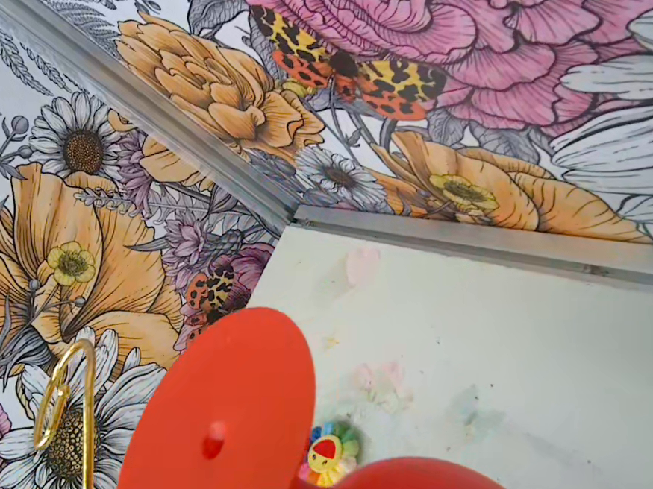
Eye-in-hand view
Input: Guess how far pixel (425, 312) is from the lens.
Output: roughly 53.1 centimetres
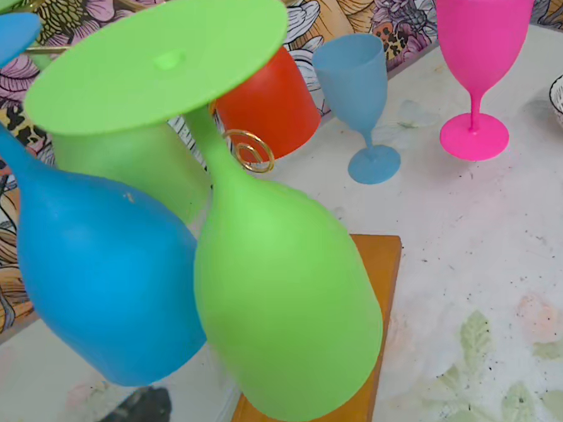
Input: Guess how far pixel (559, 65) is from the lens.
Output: roughly 57.8 centimetres
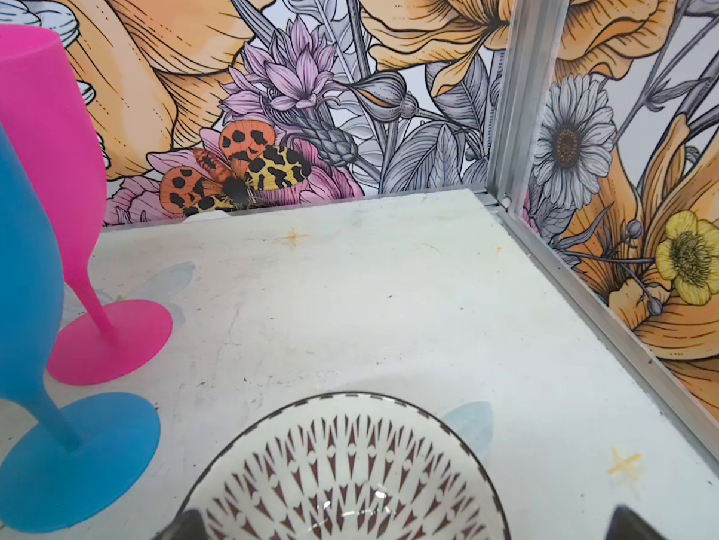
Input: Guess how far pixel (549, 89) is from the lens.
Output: roughly 41.4 centimetres
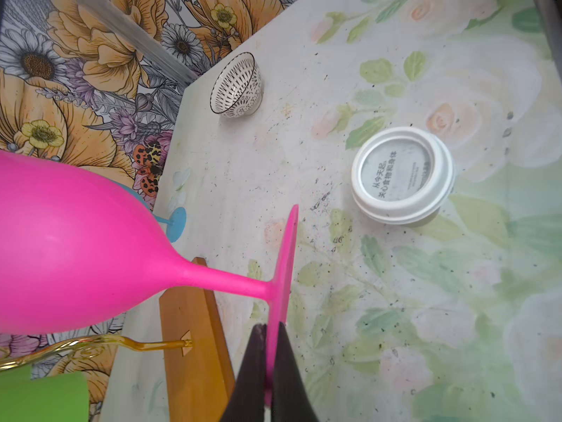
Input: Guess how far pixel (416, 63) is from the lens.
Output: roughly 27.9 centimetres
